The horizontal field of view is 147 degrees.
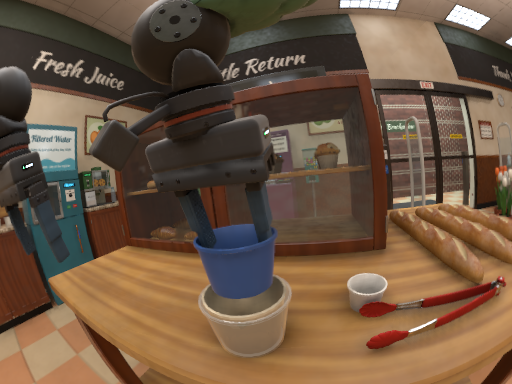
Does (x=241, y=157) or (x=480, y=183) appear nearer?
(x=241, y=157)

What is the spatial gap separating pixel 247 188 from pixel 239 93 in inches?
15.36

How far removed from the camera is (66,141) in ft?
4.65

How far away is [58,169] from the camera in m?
1.34

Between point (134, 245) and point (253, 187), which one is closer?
point (253, 187)

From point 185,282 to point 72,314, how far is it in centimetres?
190.6

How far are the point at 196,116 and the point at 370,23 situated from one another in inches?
172.93

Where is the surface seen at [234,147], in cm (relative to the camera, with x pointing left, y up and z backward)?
(1.6, 3.2, -14.2)

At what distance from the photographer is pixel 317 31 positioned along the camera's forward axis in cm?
264.8

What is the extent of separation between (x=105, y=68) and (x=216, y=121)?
3869mm

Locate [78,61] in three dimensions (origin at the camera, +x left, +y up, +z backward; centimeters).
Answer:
(271.1, 199.3, -170.0)

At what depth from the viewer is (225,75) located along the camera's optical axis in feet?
10.66

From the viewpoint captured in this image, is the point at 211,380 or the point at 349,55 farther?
the point at 349,55

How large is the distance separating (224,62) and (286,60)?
1.19 m

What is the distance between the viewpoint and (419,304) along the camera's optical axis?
18.6 centimetres

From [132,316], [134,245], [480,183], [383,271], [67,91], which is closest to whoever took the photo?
[132,316]

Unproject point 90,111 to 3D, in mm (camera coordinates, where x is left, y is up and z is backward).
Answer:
(2524, 1228, -2131)

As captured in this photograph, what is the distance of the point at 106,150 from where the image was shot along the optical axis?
0.09m

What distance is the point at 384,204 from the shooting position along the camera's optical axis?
399mm

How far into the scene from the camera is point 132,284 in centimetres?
37.6

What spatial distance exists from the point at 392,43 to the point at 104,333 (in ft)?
14.86

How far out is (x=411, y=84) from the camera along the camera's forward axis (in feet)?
7.36

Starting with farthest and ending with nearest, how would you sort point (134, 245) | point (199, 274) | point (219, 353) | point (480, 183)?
point (480, 183)
point (134, 245)
point (199, 274)
point (219, 353)
